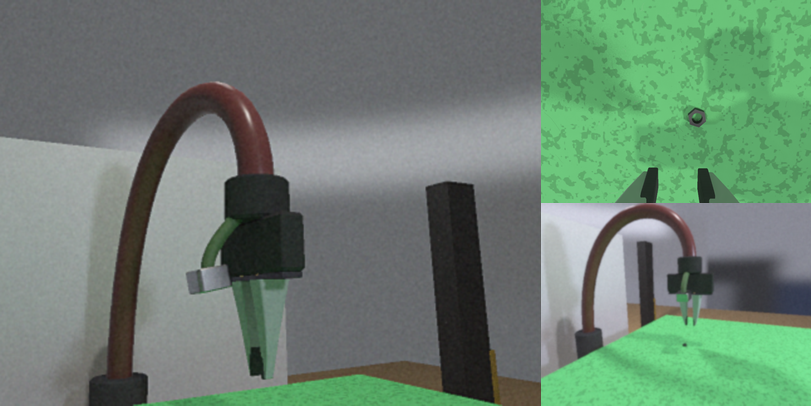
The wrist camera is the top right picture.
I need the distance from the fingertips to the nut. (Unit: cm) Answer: ~6.3 centimeters
